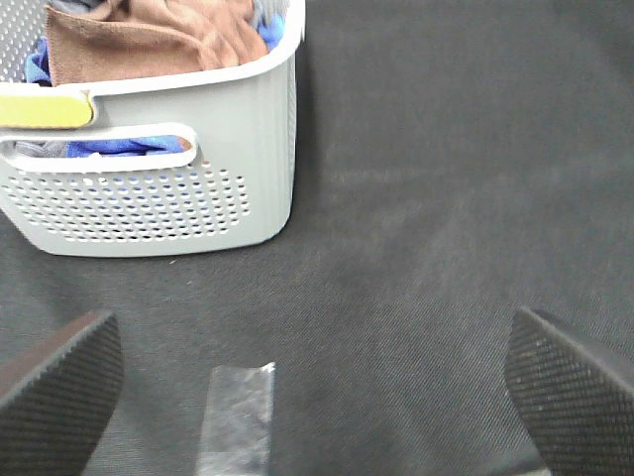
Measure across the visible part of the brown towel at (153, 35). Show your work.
True size ≈ 19.2 cm
Opposite edges: (49, 45), (253, 27)
Apparent size = √((253 − 49)² + (45 − 27)²) = 205 px
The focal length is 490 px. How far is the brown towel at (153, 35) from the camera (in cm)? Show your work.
Distance = focal length × true size ÷ apparent size = 490 × 19.2 ÷ 205 = 45.9 cm
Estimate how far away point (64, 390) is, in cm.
9.5
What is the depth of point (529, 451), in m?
0.33
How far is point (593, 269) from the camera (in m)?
0.42
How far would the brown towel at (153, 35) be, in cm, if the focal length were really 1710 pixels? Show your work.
Distance = focal length × true size ÷ apparent size = 1710 × 19.2 ÷ 205 = 160.2 cm
